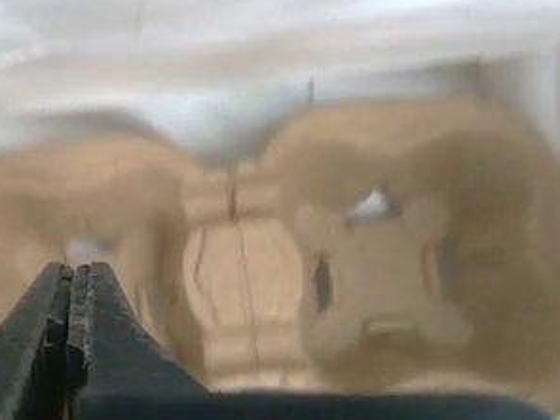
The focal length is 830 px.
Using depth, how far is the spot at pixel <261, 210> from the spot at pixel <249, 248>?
roughly 0.014 m
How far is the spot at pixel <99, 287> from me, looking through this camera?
roughly 0.128 m
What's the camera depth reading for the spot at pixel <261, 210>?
roughly 0.282 m
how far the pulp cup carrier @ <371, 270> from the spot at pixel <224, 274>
roughly 0.055 m
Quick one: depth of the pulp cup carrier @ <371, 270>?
roughly 0.297 m
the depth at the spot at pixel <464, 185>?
roughly 0.299 m
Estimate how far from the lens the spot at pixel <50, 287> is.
roughly 0.127 m
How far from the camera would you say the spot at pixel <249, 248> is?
roughly 0.277 m
